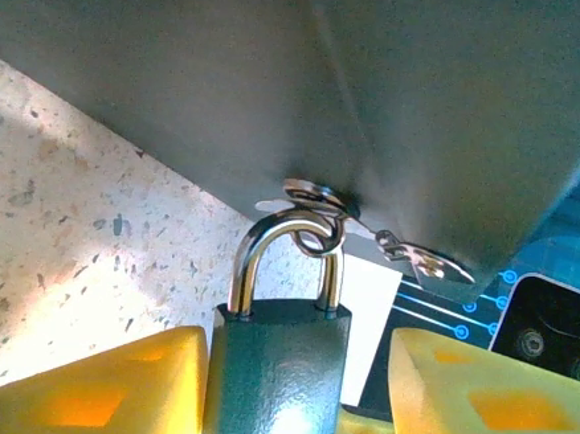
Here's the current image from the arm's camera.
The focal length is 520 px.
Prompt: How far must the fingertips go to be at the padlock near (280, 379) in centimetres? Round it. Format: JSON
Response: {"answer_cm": 1}

